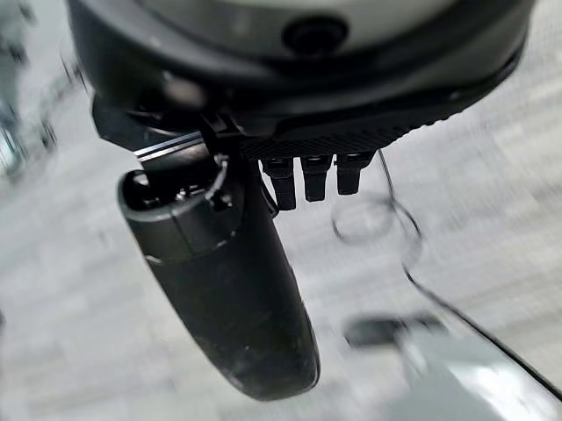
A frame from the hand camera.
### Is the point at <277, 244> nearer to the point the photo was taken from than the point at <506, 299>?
Yep

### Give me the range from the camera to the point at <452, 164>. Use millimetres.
593

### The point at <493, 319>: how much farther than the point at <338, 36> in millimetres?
482

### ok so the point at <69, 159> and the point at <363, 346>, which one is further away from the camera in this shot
point at <69, 159>

